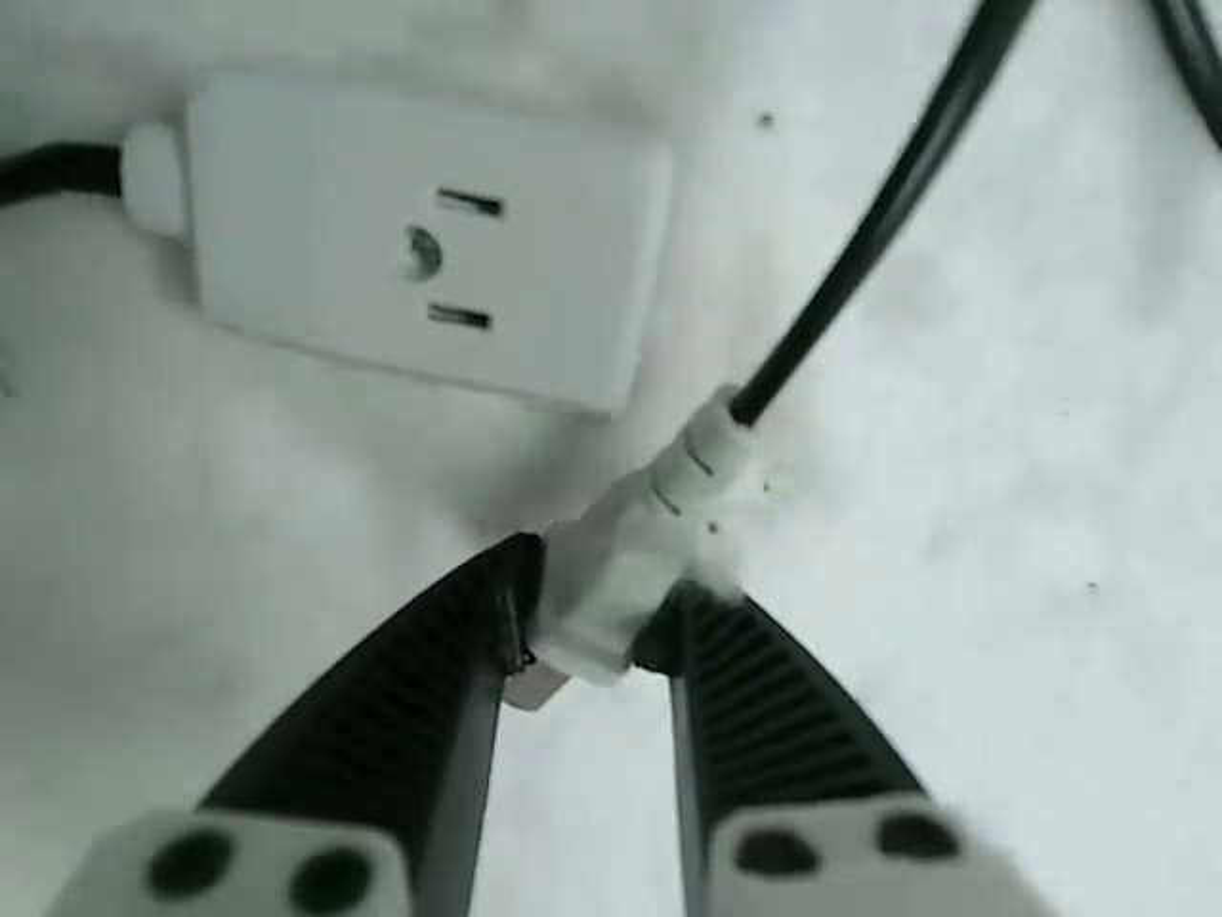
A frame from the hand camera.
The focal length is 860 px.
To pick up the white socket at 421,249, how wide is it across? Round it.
Approx. 3 centimeters
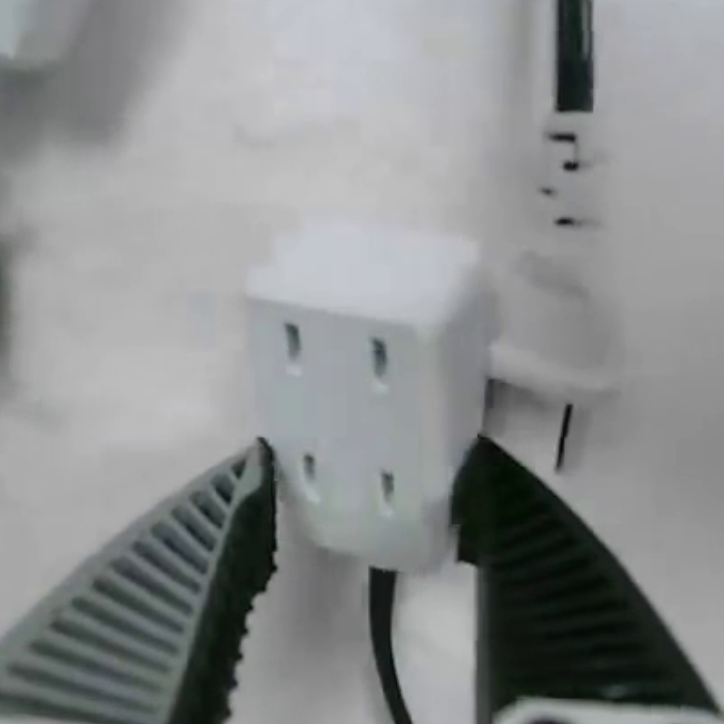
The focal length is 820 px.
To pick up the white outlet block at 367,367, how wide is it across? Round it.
Approx. 3 centimeters
